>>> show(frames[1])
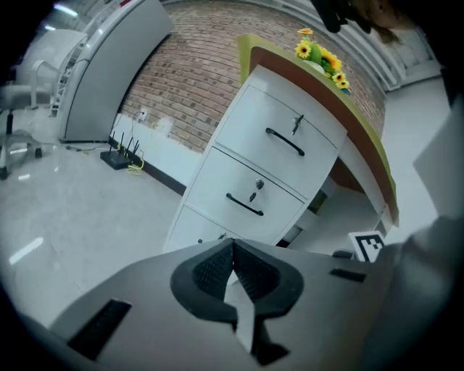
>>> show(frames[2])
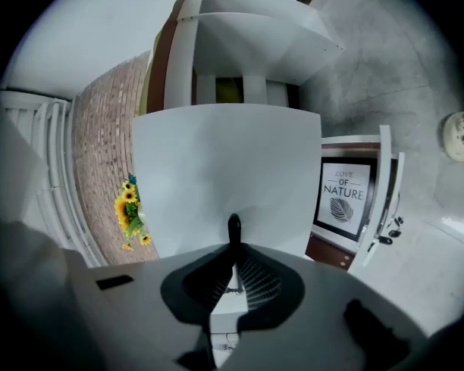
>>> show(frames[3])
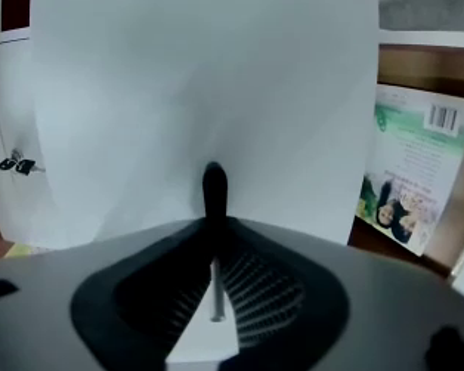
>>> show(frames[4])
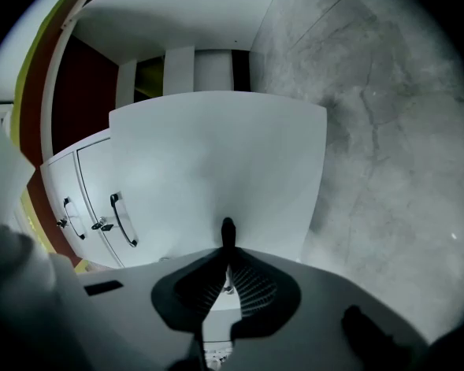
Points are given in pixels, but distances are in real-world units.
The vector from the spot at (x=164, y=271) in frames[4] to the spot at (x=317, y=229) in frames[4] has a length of 25 cm.
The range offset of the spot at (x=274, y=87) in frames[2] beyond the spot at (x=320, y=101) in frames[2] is 16 cm.
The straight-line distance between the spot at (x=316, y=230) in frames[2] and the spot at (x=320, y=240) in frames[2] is 4 cm.
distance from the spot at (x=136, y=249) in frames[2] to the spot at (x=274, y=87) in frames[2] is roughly 171 cm
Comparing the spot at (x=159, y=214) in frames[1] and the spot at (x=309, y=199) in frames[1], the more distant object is the spot at (x=159, y=214) in frames[1].
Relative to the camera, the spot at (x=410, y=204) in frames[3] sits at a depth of 27 cm.
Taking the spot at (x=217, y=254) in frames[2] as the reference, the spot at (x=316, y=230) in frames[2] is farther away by 22 cm.
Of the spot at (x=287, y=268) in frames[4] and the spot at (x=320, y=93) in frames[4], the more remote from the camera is the spot at (x=320, y=93) in frames[4].
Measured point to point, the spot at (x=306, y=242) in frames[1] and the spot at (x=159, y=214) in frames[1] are 100 cm apart.
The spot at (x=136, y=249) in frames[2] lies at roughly 78 cm from the camera.
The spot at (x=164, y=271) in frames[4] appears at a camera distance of 6 cm.
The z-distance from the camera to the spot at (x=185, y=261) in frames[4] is 7 cm.
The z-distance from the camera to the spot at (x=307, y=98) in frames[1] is 21 cm.
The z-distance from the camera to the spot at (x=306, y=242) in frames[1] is 67 cm.
